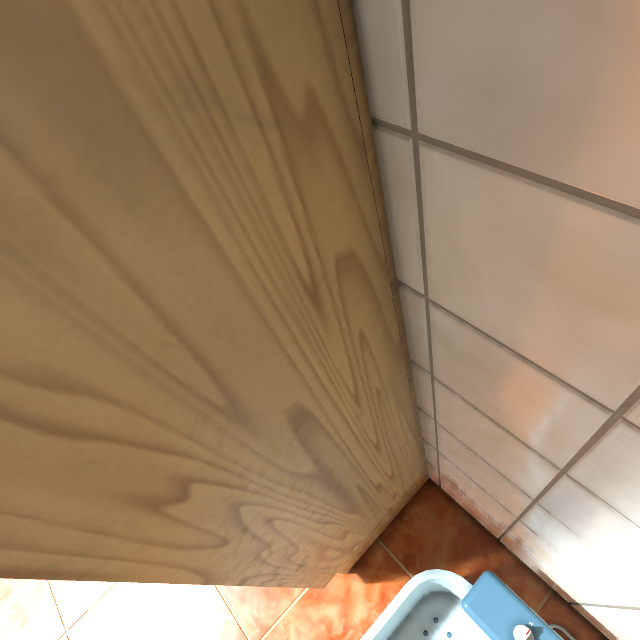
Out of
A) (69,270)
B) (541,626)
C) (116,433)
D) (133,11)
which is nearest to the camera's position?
(133,11)

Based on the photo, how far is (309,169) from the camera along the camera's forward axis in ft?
0.734

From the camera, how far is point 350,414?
44.4cm

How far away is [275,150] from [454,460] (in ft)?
1.973

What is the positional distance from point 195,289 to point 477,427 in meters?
0.377

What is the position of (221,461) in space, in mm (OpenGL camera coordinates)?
(-76, -109, -320)

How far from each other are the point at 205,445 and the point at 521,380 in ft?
0.789

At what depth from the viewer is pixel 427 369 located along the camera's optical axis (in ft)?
1.503

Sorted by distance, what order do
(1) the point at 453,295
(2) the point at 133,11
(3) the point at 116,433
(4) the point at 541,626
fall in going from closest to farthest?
(2) the point at 133,11, (3) the point at 116,433, (1) the point at 453,295, (4) the point at 541,626

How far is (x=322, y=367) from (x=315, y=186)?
0.534ft

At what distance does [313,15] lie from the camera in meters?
0.179

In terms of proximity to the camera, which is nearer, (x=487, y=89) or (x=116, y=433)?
(x=487, y=89)

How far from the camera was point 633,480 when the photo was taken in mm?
299

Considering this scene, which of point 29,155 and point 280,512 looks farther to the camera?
point 280,512

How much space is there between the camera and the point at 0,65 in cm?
12.2

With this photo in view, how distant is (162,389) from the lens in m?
0.237

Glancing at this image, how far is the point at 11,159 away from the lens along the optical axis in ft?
0.445

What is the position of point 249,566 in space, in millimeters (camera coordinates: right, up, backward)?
(-82, -286, -482)

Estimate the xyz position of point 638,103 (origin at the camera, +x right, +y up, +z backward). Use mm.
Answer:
(103, 70, -134)

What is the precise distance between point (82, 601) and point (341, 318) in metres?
1.138

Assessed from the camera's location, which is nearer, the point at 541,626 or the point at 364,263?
the point at 364,263

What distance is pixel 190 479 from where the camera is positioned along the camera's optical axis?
0.304 meters

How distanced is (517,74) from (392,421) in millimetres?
460
